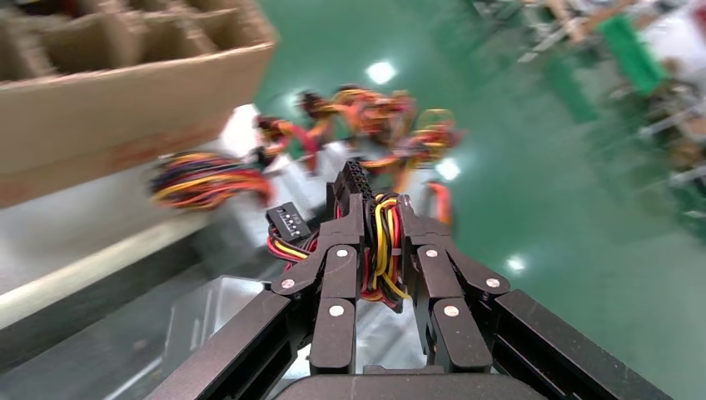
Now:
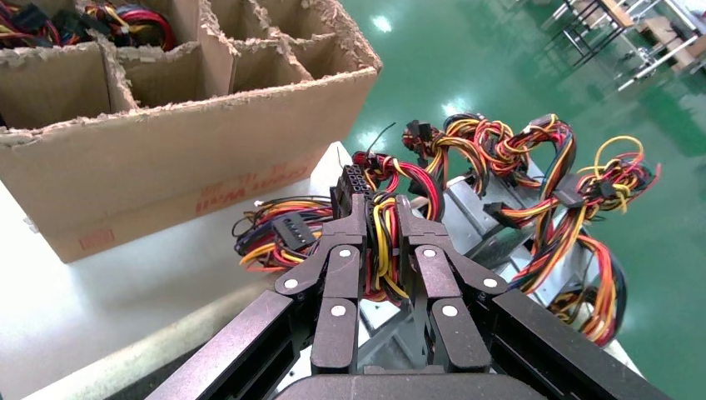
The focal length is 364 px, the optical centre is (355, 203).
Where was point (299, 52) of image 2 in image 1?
[200, 25]
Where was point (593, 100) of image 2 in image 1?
[501, 69]
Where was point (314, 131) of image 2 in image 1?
[217, 97]
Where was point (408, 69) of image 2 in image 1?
[330, 32]
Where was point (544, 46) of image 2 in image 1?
[459, 15]
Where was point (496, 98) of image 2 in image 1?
[413, 65]
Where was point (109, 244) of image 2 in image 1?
[24, 198]
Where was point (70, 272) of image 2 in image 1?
out of view
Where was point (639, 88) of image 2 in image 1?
[542, 60]
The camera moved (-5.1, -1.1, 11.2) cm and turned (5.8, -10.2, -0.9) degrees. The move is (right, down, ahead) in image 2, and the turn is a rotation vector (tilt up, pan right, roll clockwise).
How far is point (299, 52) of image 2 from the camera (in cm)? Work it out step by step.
Match in image 1: (200, 25)
Lens distortion: small
Corrected for the turn = (200, 25) rotated by (-5.8, 10.2, 0.9) degrees = (279, 75)
Parallax in y = 75 - 52 = 23 px
Pixels from centre = 75 - 203 = -128 px
Depth = (focal length · move down - pixels from centre · move ahead) / parallax = (364 · (-1.1) - (-128) · 11.2) / 23 = (-400.4 - (-1433.6)) / 23 = 1033.2 / 23 = 44.9 cm
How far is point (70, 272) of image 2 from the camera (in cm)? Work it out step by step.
Match in image 1: out of view, so can't triangulate
Depth ≈ 43.0 cm
